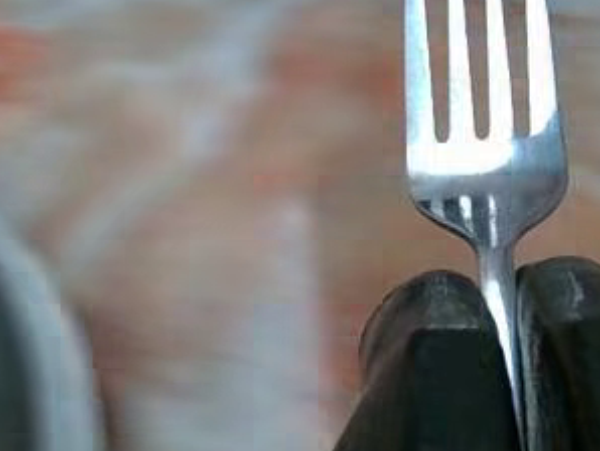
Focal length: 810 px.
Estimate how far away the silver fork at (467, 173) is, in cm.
11.7
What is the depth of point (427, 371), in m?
0.071
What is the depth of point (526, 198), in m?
0.116
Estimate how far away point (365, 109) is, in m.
0.239
